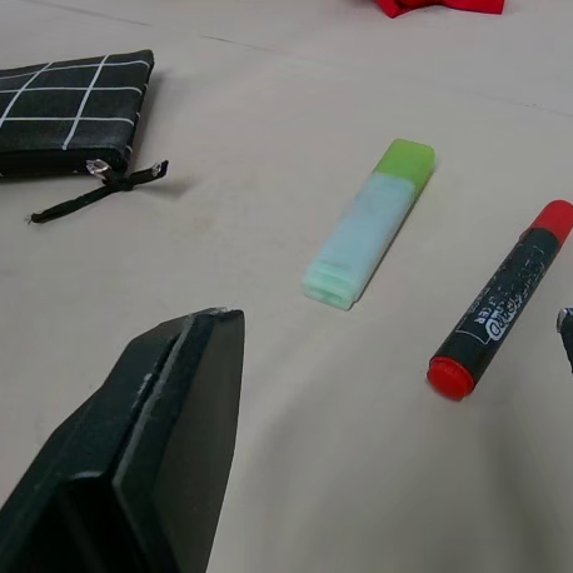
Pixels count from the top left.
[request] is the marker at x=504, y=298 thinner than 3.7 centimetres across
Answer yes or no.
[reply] Yes
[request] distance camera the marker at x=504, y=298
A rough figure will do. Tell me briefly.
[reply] Estimated at 19 centimetres.
